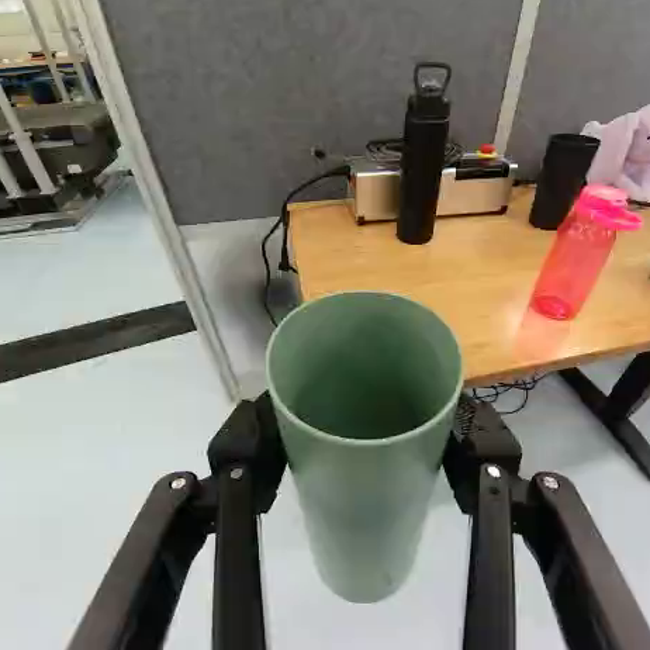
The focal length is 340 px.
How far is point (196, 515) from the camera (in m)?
0.113
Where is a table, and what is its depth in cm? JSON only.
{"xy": [474, 283], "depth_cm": 55.4}
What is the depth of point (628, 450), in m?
1.057
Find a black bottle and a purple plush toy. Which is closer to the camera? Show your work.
Black bottle: at (424, 156), depth ≈ 56.3 cm
Purple plush toy: at (636, 151), depth ≈ 73.8 cm
Compare the depths: 56.3 < 73.8
Closer: black bottle
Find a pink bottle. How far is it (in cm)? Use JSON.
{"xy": [578, 255], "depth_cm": 42.0}
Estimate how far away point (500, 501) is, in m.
0.112
